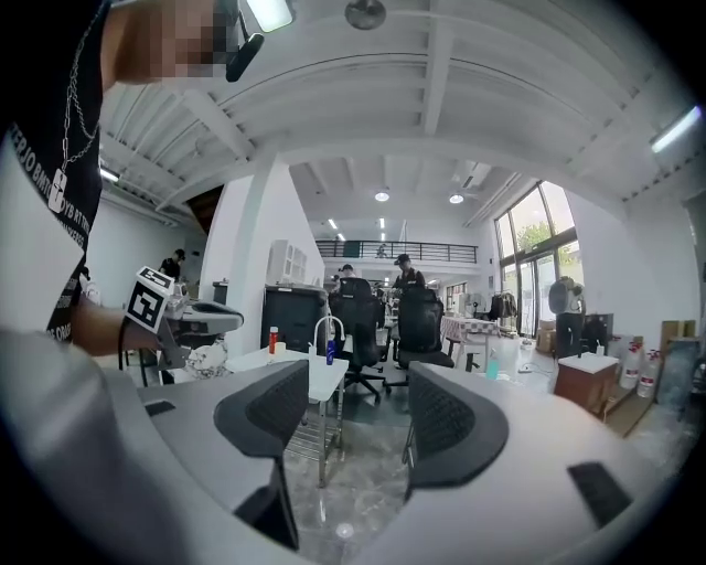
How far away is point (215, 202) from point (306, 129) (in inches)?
84.02

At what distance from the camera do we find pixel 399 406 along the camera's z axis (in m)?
1.318

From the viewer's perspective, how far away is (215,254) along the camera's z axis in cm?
172.1

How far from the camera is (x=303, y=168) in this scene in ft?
18.345

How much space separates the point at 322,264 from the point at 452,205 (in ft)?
21.217

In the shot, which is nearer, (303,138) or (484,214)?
(303,138)

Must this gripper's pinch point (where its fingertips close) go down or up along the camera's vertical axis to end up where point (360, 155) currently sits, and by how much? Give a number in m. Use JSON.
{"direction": "up", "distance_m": 1.325}

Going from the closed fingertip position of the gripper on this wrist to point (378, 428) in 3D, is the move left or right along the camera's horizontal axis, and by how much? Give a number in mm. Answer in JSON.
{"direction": "right", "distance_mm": 200}

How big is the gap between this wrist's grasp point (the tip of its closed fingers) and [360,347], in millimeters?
1455

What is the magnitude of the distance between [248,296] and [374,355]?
1.219 m

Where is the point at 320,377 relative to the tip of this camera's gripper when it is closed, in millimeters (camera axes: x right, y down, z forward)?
(-207, 559, 852)

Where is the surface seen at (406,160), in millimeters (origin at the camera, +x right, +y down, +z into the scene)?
(1894, -4383, 5105)

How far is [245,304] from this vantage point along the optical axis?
1.212 m

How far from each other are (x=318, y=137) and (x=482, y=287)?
7423 mm

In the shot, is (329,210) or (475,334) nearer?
(475,334)

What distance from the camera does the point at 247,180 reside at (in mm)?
1999

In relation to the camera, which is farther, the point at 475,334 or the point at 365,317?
the point at 475,334

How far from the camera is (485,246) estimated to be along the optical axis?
569.3cm

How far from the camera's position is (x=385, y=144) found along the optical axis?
1.272 metres

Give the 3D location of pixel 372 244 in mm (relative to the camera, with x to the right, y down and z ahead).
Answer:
(826, -1690, 7445)

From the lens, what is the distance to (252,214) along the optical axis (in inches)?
50.70

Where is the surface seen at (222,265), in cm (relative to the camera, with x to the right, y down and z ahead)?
(-170.6, -20.8, 181.9)

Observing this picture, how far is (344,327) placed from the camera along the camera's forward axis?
1.515 meters

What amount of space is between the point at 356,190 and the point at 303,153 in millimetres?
6418

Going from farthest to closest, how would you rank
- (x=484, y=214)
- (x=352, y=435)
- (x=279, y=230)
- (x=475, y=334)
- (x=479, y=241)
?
(x=479, y=241), (x=484, y=214), (x=279, y=230), (x=475, y=334), (x=352, y=435)

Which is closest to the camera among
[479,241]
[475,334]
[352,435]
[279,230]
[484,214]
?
[352,435]

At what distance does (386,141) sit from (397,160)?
519.8 cm
